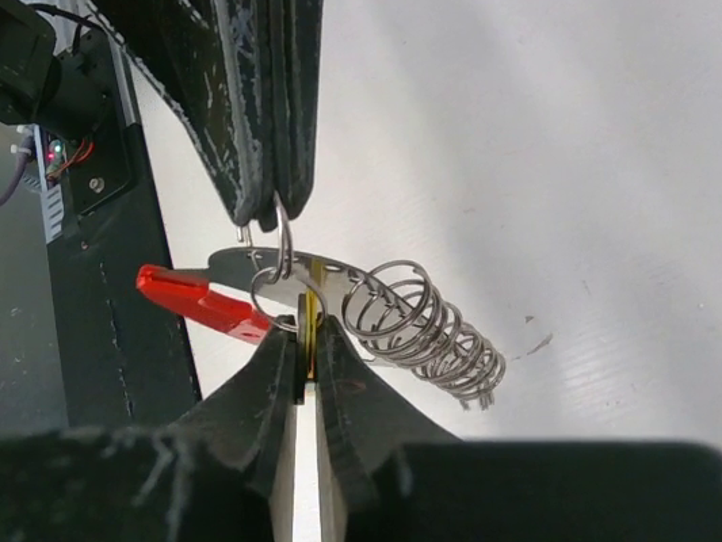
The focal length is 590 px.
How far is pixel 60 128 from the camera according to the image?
0.518 metres

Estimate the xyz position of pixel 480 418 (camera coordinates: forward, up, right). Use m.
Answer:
(0.357, -0.087, 0.070)

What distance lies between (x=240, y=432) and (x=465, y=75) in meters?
0.379

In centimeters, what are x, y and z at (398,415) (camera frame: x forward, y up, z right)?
(8.6, -2.1, 0.5)

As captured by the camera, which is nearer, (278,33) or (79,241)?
(278,33)

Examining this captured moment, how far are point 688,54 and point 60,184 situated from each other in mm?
523

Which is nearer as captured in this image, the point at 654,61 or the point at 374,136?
the point at 654,61

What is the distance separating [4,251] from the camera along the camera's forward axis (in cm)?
55.7

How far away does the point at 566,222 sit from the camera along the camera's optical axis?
0.363 meters

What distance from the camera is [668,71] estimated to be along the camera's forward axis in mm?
360

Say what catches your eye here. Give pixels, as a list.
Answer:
- thin wire keyring (281,251)
- keys (421,329)

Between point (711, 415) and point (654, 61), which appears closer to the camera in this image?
point (711, 415)

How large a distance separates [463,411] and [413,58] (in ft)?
0.819

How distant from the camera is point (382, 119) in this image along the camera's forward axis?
427 millimetres

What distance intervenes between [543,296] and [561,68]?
15.0 cm

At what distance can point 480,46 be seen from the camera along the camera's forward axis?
410 millimetres

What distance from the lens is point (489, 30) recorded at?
41.0cm

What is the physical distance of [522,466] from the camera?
33 mm
